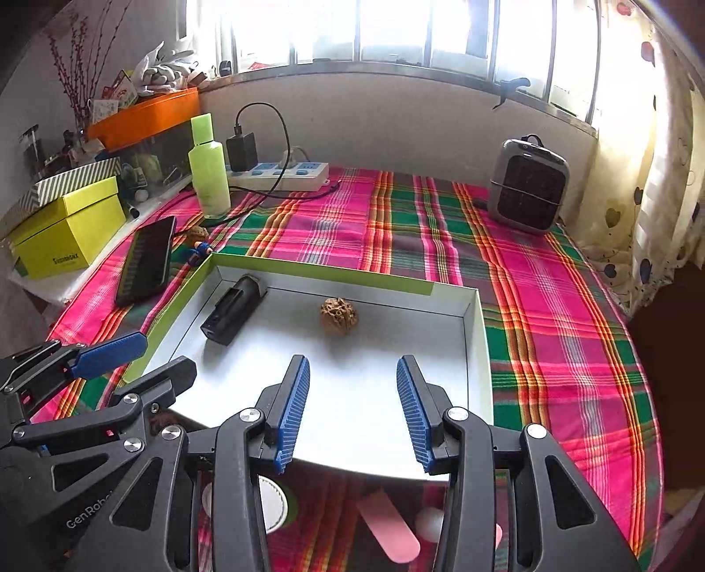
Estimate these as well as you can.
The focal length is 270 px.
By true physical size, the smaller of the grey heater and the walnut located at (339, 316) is the walnut.
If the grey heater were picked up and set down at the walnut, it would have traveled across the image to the left.
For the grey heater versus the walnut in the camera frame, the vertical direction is up.
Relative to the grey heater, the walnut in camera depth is closer.
